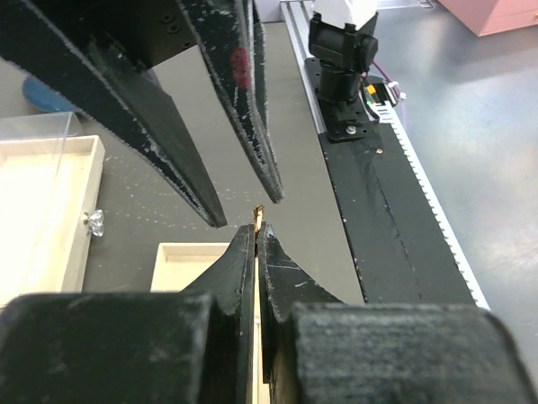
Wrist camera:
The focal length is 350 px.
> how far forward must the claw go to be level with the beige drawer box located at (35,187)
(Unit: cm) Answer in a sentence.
To be level with the beige drawer box located at (35,187), the gripper must still advance 19.3 cm.
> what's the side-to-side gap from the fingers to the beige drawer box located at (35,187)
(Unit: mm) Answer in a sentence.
Relative to the jaws, the side-to-side position of the beige drawer box located at (35,187) is 273 mm left.
